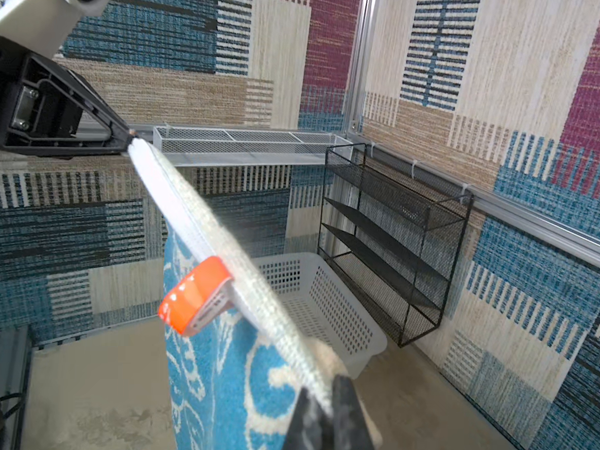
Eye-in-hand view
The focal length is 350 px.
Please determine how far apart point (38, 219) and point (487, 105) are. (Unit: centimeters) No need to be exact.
About 86 cm.
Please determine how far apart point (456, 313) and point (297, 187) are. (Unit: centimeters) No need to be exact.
About 49 cm.
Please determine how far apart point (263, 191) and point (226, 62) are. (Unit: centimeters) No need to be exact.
About 30 cm.
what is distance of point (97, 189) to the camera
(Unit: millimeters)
Approximately 729 mm.
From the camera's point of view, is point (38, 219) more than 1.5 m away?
no
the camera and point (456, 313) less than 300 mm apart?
no
